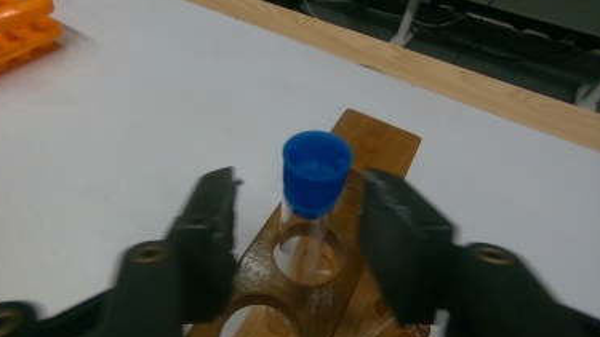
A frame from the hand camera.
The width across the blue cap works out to 1.3 cm.
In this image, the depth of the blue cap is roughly 7.2 cm.
